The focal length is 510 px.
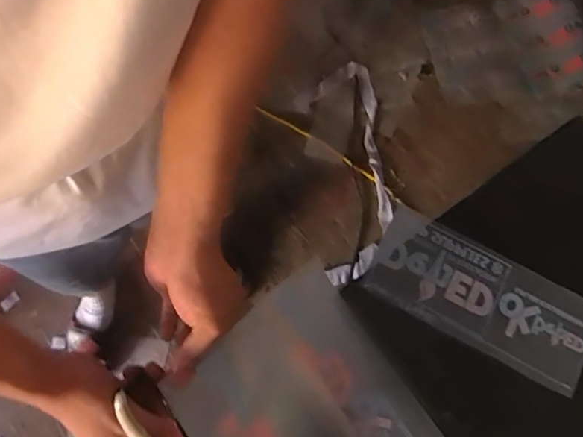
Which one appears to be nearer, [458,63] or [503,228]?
[503,228]

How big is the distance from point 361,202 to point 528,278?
0.822 m

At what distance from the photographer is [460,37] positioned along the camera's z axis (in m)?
1.543

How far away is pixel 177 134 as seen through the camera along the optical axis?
38.8 centimetres

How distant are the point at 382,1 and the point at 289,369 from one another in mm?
1322

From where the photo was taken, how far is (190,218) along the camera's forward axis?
0.391 metres

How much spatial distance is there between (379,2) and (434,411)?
1307 millimetres

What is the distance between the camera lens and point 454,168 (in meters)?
1.377

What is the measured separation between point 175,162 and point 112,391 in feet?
0.620

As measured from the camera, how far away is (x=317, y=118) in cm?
142.8

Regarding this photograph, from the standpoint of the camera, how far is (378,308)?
53.8 cm

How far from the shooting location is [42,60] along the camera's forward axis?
25.7 centimetres

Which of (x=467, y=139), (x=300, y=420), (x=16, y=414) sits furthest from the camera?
(x=467, y=139)

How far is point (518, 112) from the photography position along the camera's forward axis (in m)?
1.436

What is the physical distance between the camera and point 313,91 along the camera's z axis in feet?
4.704

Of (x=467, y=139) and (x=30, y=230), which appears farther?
(x=467, y=139)

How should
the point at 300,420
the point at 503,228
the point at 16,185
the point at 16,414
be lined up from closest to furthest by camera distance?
the point at 16,185 → the point at 300,420 → the point at 503,228 → the point at 16,414

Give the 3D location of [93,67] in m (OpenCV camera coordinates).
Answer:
(-0.103, -0.079, 0.259)

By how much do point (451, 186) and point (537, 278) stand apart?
832 millimetres

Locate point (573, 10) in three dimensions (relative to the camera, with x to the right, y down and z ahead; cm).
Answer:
(81.3, -60.0, 149.5)

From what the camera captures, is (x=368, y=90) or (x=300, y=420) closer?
(x=300, y=420)

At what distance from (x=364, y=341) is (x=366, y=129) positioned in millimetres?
974

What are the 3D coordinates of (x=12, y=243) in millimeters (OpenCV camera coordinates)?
(-293, 26, 524)
